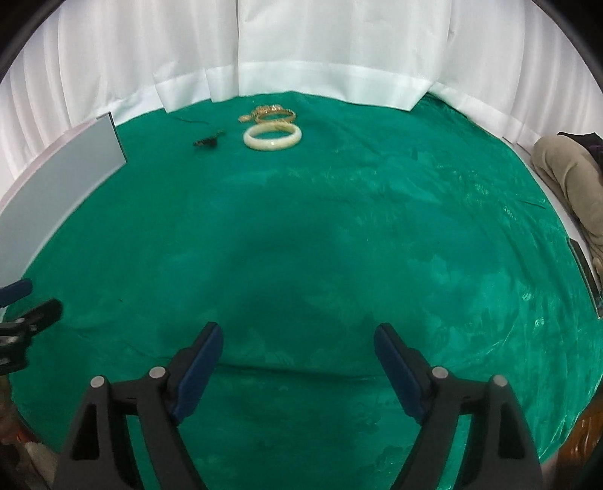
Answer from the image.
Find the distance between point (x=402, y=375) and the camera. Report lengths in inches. About 3.0 inches.
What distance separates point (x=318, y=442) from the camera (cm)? About 9.0 centimetres.
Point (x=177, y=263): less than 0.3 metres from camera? Yes.
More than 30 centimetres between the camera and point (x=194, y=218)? No.
